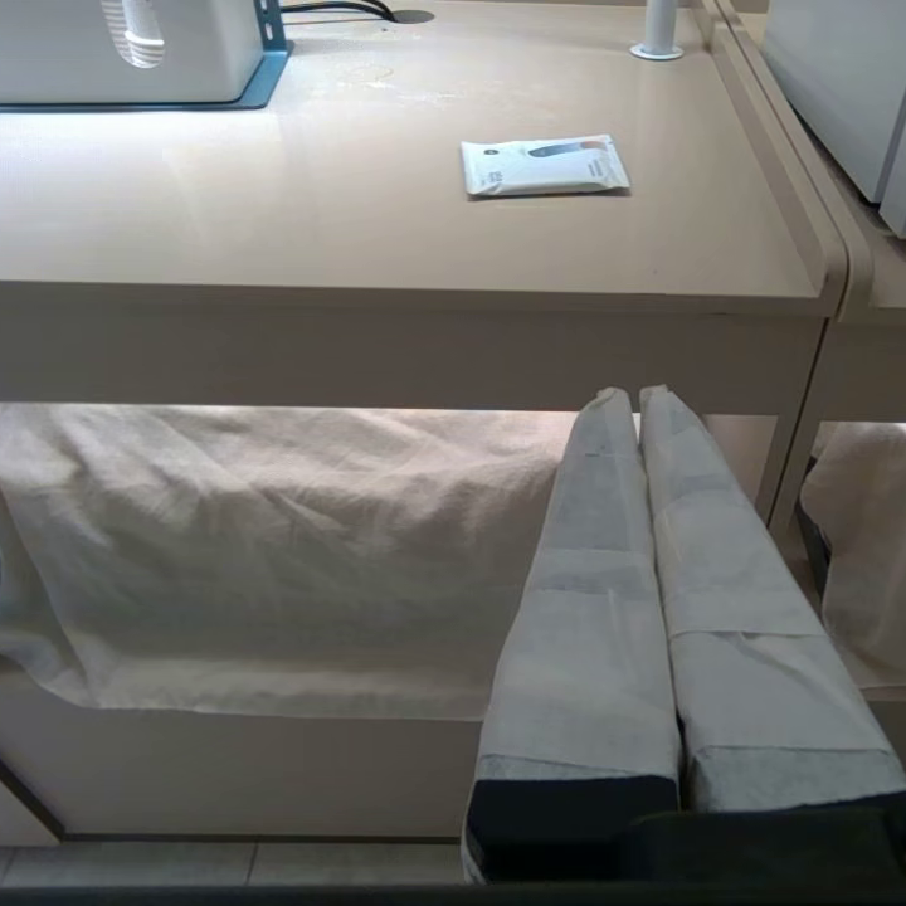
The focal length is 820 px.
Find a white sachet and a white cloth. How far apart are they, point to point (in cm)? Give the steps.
White sachet: at (556, 165), depth ≈ 64.9 cm
White cloth: at (266, 558), depth ≈ 85.5 cm
Offset in the image plane ≈ 45.1 cm
Depth offset = 85.5 − 64.9 = 20.6 cm
Total distance = √(offset in the image plane² + depth offset²) = √(45.1² + 20.6²) = 49.6 cm
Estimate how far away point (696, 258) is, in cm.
55.8
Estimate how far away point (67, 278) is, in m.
0.519
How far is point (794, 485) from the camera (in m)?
0.663
